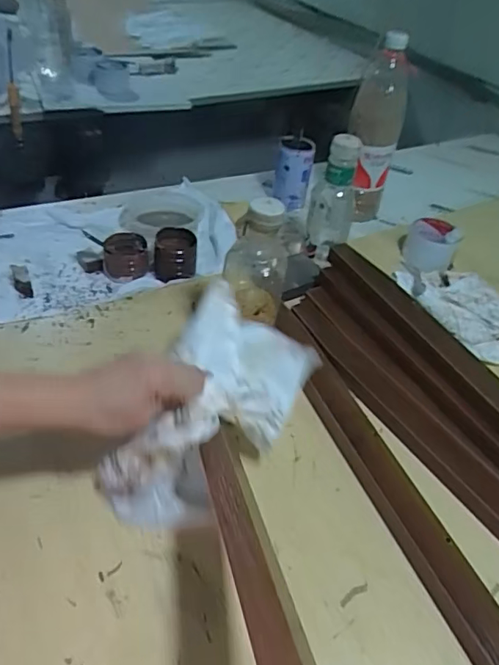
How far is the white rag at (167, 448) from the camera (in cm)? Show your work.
Opposite edges: (267, 325), (144, 526)
Real span: about 23.8 cm
Span in pixels = sqrt((267 - 144)^2 + (526 - 325)^2) = 236 px
Focal length: about 530 px
Distance = focal length * real span / span in pixels = 530 * 23.8 / 236 = 53.4 cm
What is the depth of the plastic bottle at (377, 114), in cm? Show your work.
Opposite edges: (400, 30), (353, 221)
Real span: about 34.2 cm
Span in pixels = sqrt((400 - 353)^2 + (221 - 30)^2) = 197 px
Distance = focal length * real span / span in pixels = 530 * 34.2 / 197 = 92.0 cm
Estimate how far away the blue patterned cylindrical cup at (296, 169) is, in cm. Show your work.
Opposite edges: (300, 136), (287, 212)
Real span: about 14.1 cm
Span in pixels = sqrt((300 - 287)^2 + (212 - 136)^2) = 77 px
Distance = focal length * real span / span in pixels = 530 * 14.1 / 77 = 97.1 cm
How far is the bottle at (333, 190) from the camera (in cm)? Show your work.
Opposite edges: (343, 133), (322, 264)
Real span: about 19.5 cm
Span in pixels = sqrt((343 - 322)^2 + (264 - 133)^2) = 133 px
Distance = focal length * real span / span in pixels = 530 * 19.5 / 133 = 77.7 cm
